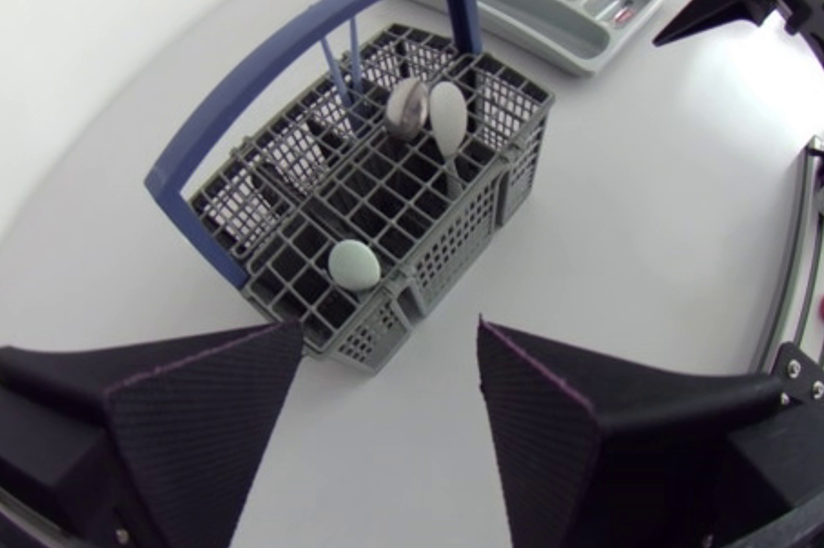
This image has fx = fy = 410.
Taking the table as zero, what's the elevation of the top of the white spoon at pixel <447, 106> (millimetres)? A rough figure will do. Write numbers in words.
One hundred fifty-eight millimetres.
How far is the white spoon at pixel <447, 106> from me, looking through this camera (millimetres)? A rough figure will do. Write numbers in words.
Two hundred twelve millimetres.
